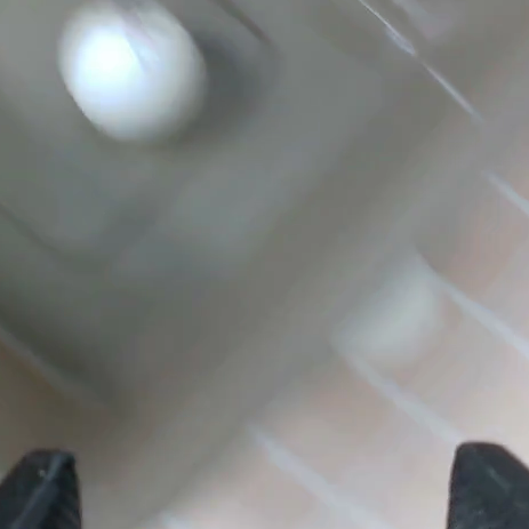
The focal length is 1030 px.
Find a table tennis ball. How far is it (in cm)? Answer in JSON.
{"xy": [131, 64], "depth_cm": 29.5}
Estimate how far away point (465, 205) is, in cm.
34.2
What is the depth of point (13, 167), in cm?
32.6
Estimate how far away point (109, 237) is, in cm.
32.7
